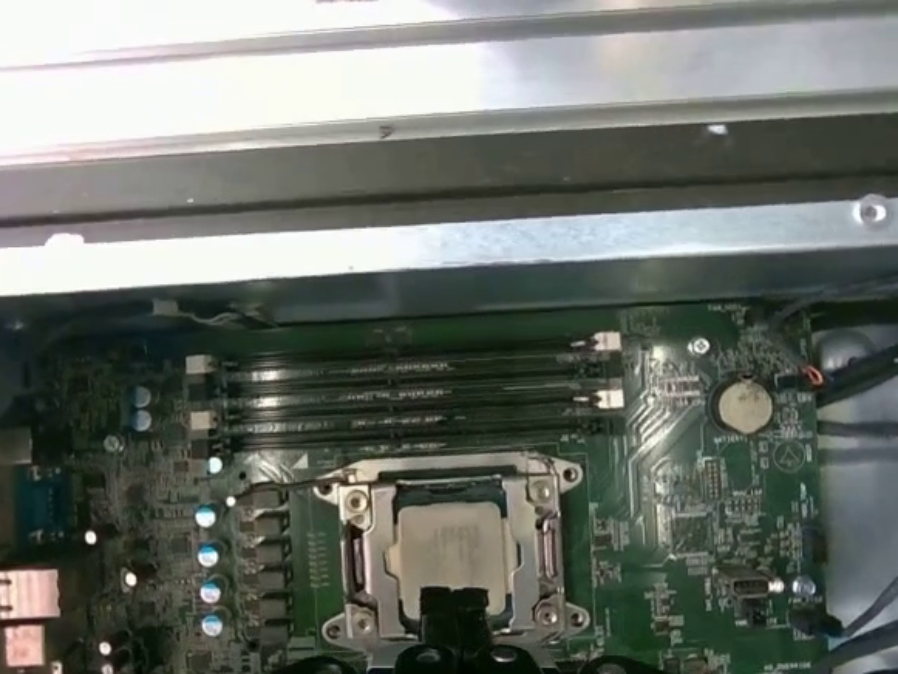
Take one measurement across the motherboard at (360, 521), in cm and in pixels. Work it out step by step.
True size: about 30.4 cm
Edges: (17, 529), (819, 512)
Size in pixels = sqrt((819 - 17)^2 + (529 - 512)^2) = 802 px
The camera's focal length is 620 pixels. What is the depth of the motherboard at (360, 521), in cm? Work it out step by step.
Depth = focal length * true size / size in pixels = 620 * 30.4 / 802 = 23.5 cm
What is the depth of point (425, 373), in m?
0.23
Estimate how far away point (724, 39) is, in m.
0.26
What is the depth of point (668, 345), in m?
0.23
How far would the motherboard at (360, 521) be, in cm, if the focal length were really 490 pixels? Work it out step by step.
Depth = focal length * true size / size in pixels = 490 * 30.4 / 802 = 18.6 cm
